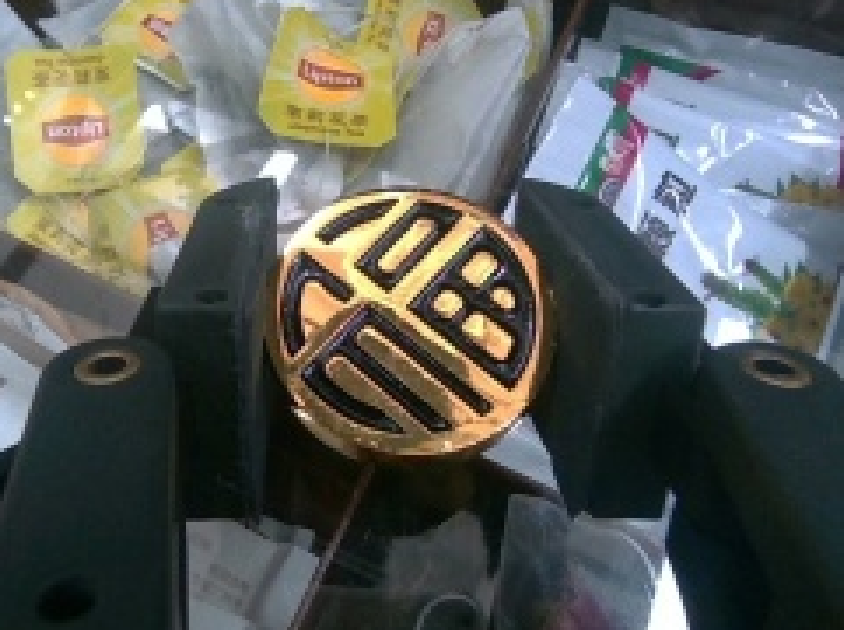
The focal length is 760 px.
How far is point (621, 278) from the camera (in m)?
0.077
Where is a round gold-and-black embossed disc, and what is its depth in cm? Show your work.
Location: (404, 323)
Edge pixels: (274, 323), (544, 323)
Apparent span = 544 − 274 = 270 px
Physical span ≈ 2.9 cm
Depth = focal length × physical span ÷ apparent span = 760 × 2.9 ÷ 270 = 8.2 cm
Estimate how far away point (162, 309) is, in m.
0.075
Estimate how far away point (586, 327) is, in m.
0.078
